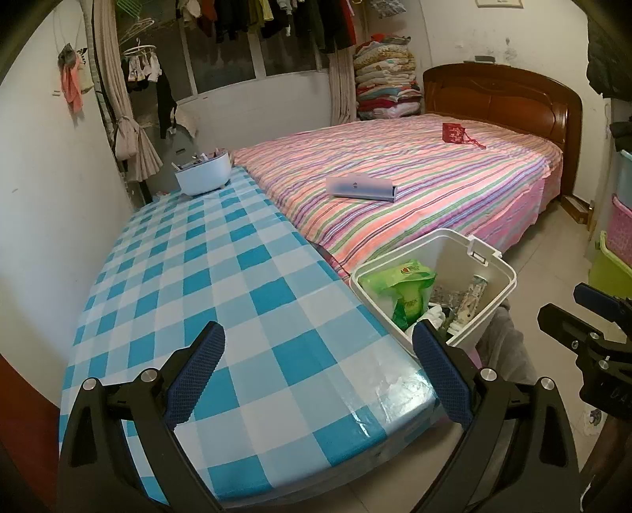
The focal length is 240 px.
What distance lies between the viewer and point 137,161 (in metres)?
1.327

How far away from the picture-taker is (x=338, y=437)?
0.566ft

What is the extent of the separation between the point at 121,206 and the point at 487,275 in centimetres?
176.7

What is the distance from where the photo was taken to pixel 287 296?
32.9cm

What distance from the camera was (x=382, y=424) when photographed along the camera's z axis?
0.175 metres

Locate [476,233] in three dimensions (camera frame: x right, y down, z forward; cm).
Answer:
(45.3, -7.1, 58.0)

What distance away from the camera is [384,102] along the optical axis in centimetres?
217.0

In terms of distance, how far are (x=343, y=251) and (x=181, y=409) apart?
38.2 centimetres

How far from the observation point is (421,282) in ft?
1.103

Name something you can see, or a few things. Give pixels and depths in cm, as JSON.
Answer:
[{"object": "green plastic bag", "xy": [403, 282], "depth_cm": 32.0}, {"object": "striped bed", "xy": [414, 186], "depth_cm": 54.3}, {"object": "red pouch", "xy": [454, 131], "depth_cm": 89.3}, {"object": "white bowl", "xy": [203, 173], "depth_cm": 74.2}, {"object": "pale flat case", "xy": [361, 187], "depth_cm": 49.3}, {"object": "table", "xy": [221, 268], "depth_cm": 40.9}]

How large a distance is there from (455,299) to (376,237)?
7.59 inches

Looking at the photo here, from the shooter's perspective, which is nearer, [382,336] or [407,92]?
[382,336]

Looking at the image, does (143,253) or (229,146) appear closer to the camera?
(143,253)

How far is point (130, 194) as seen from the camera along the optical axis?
4.378 ft

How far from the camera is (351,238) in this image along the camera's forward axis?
1.420 feet

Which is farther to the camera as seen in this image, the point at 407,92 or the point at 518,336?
the point at 407,92

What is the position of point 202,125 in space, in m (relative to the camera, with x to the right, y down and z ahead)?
(-1.263, -1.470, 2.159)

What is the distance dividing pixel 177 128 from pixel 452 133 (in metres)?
2.028
